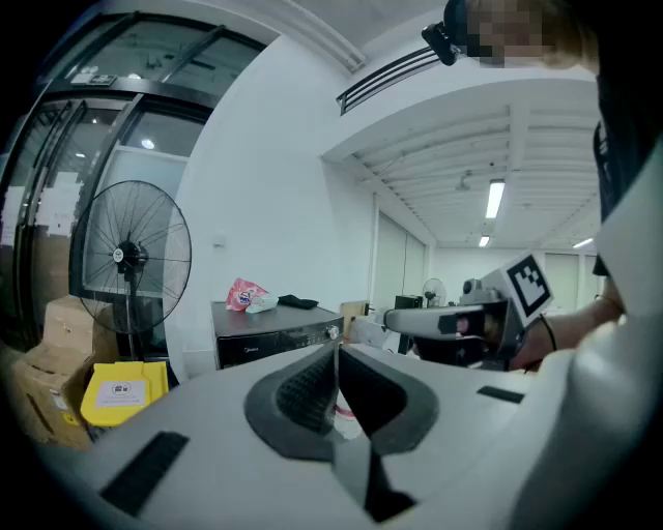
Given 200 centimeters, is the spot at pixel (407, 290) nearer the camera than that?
no
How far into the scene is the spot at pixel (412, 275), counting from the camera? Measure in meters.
3.952
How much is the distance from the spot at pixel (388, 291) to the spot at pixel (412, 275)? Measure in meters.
1.401
